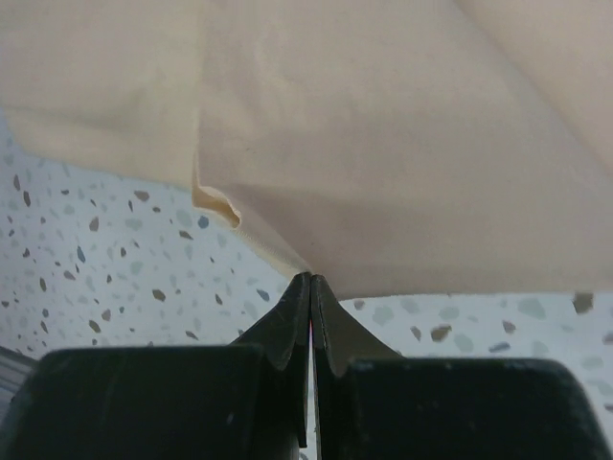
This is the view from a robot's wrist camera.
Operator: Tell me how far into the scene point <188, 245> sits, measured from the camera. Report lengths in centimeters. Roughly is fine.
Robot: 39
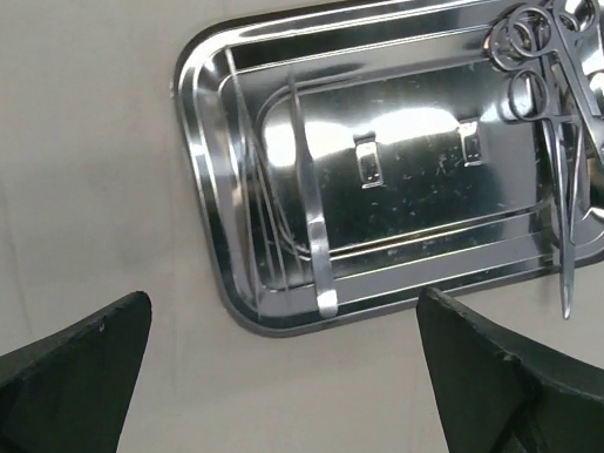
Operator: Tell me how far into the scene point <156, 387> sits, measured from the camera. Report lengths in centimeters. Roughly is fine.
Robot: 25
